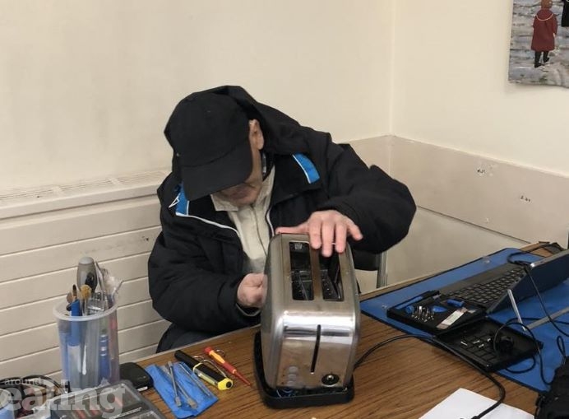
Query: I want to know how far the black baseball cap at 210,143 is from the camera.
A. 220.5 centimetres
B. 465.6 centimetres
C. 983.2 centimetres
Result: A
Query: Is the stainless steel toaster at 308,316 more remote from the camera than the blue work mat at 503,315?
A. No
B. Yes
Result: A
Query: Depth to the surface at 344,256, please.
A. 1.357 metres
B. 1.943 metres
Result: B
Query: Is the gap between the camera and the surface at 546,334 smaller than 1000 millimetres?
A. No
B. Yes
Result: A
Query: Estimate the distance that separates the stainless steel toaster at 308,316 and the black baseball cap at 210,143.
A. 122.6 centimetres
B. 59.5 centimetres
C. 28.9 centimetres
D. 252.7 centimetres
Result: B
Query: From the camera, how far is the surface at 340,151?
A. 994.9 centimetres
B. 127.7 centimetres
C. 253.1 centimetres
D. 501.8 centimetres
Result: C
